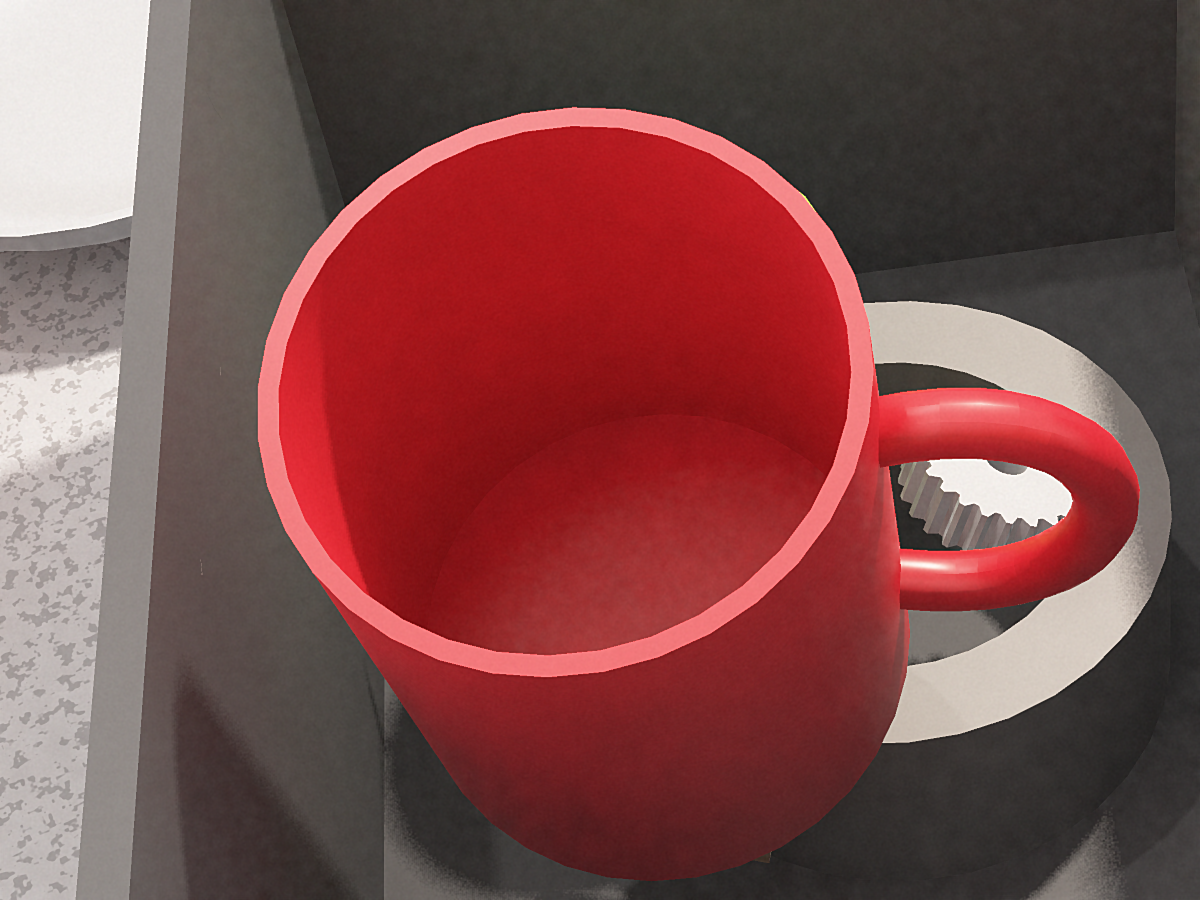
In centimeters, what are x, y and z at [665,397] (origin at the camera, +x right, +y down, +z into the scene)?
(1.1, -0.9, 49.2)

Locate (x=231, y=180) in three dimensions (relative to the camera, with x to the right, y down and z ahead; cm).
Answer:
(-6.6, -4.9, 51.2)

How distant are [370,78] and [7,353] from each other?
5.38 inches

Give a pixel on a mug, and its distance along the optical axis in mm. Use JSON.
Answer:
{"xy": [624, 473], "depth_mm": 496}

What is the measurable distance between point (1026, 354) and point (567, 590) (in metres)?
0.133

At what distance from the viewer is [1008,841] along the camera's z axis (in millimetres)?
550

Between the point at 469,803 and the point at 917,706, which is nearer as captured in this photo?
the point at 917,706

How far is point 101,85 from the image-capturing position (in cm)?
74.1

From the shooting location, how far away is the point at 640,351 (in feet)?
1.559

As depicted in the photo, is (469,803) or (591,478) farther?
(469,803)

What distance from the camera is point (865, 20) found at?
602 mm

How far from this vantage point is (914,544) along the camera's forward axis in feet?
1.994

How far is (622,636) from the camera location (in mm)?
484

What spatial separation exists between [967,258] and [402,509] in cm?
23.2

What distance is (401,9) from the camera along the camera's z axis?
23.36 inches

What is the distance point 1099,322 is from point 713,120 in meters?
0.100

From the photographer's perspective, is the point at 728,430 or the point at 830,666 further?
the point at 728,430

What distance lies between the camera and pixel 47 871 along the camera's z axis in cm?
59.0
